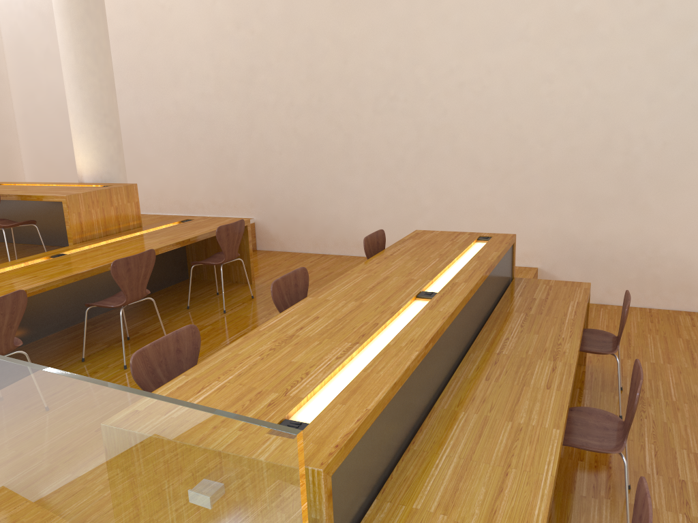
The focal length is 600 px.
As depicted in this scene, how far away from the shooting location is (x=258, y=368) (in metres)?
2.23

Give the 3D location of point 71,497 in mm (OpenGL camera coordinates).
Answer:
(-901, -766, -1960)

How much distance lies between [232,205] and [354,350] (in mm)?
4976

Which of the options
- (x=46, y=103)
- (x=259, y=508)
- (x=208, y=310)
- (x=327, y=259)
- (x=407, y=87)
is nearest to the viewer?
(x=259, y=508)

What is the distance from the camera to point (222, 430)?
1.55 meters

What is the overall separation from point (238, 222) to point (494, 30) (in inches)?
113

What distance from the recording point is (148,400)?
1662mm

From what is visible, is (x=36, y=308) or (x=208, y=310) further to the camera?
(x=208, y=310)

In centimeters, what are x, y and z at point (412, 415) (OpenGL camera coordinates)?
(25, -60, -233)

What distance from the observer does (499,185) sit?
5750mm

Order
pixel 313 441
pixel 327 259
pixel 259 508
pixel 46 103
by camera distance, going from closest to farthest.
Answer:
pixel 259 508, pixel 313 441, pixel 327 259, pixel 46 103

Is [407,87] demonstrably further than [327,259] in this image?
No

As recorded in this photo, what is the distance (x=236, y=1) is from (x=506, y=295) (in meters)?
4.43

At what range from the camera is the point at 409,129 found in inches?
235

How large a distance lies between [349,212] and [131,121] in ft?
9.97

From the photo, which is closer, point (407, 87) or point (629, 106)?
point (629, 106)

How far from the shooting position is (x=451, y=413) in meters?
2.48

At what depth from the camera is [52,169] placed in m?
8.08

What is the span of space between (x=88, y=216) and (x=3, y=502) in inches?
118

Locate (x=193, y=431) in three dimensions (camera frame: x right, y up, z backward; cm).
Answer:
(-41, -45, -160)

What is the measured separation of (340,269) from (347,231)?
2.14 ft

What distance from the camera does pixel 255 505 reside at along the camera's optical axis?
1.55 meters

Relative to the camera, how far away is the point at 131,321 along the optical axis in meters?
4.69
